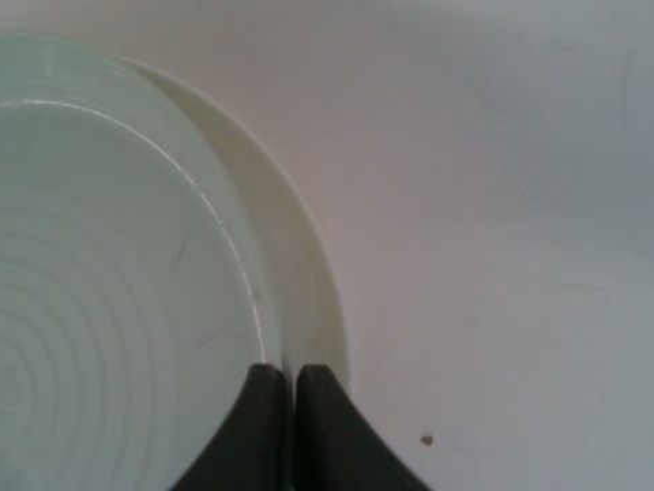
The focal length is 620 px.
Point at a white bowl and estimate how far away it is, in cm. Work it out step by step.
Pixel: (300, 273)
Opposite edges: (190, 88), (348, 385)
Size in pixels = sqrt((348 - 190)^2 + (385 - 88)^2) = 336 px
Physical size: about 10.2 cm
Depth = focal length * physical size / size in pixels = 620 * 10.2 / 336 = 18.8 cm
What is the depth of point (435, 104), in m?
0.176
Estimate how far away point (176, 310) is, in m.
0.185
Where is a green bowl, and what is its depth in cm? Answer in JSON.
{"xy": [25, 259], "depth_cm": 19.5}
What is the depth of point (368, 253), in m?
0.180
